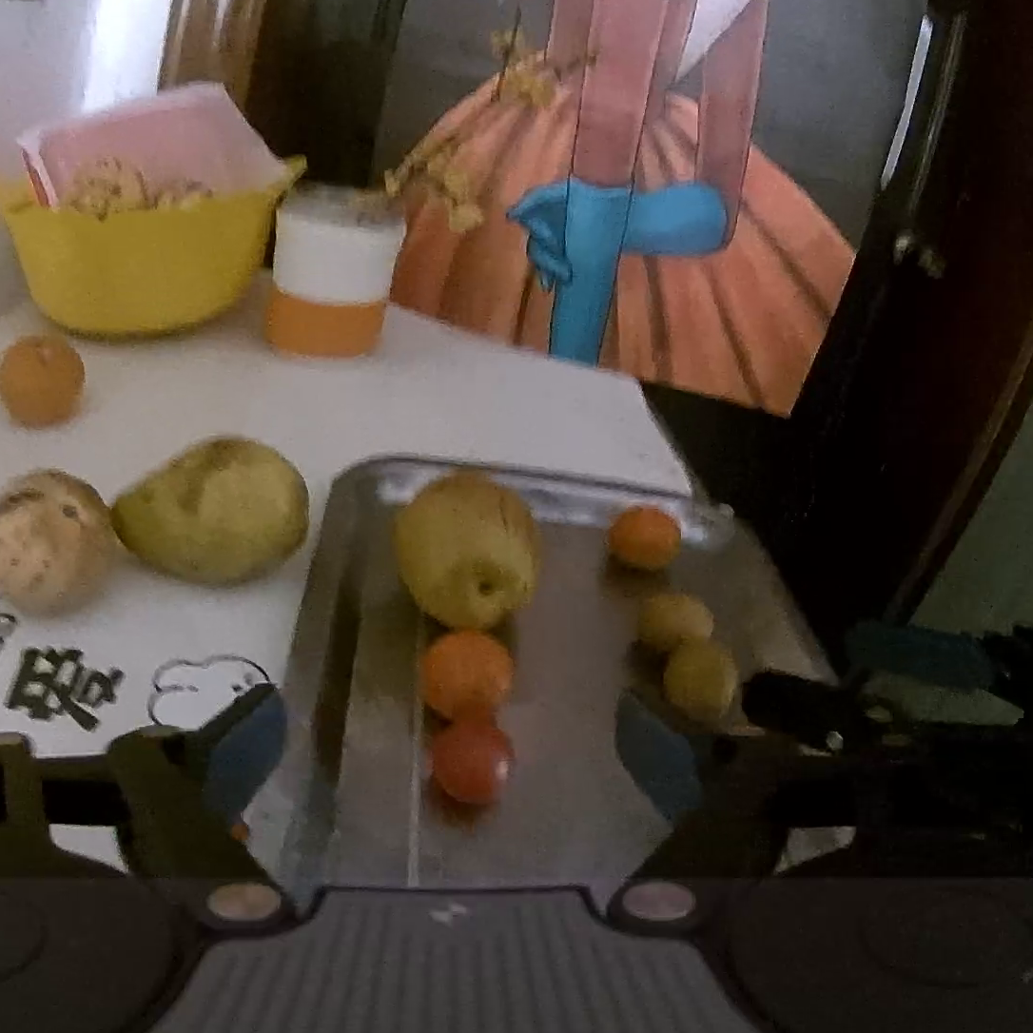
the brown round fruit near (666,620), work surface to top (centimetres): 2.8
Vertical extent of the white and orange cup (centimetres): 10.0
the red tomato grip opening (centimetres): 2.4
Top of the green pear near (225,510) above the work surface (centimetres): 5.0
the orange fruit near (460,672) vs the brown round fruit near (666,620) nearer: orange fruit
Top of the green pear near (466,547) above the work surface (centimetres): 5.0
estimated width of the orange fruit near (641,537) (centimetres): 3.2
